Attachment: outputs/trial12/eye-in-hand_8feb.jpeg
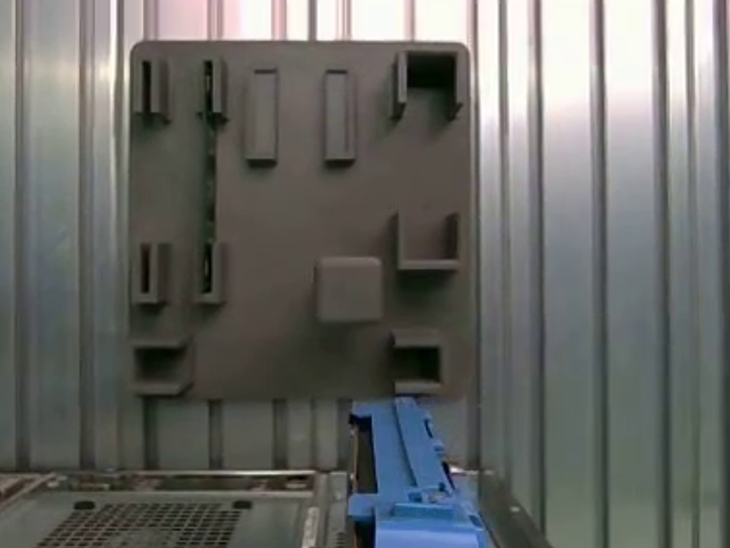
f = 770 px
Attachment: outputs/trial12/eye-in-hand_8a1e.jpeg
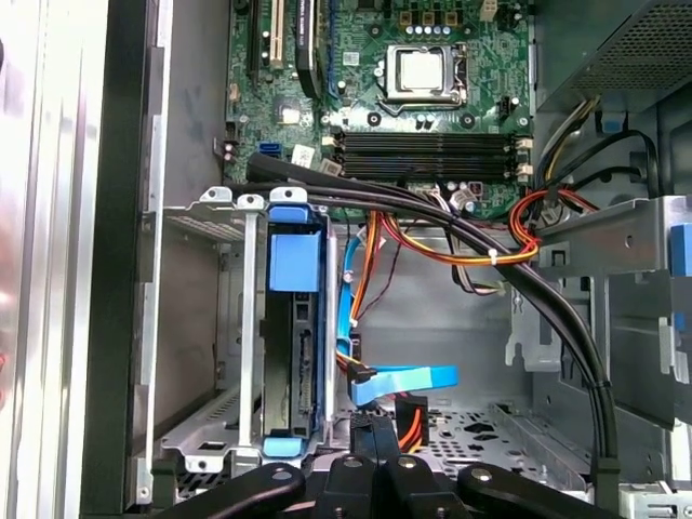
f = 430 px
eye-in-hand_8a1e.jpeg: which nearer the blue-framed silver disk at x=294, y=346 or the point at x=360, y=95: blue-framed silver disk at x=294, y=346
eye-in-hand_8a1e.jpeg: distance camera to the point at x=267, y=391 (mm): 198
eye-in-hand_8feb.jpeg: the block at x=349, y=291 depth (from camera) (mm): 327
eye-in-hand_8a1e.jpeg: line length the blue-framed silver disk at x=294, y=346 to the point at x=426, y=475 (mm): 106
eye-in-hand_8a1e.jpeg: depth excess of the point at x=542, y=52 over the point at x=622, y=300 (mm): 114
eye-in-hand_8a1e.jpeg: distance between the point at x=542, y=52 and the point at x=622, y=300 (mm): 223
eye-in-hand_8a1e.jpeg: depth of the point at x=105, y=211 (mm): 185
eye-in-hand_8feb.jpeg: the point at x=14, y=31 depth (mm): 466
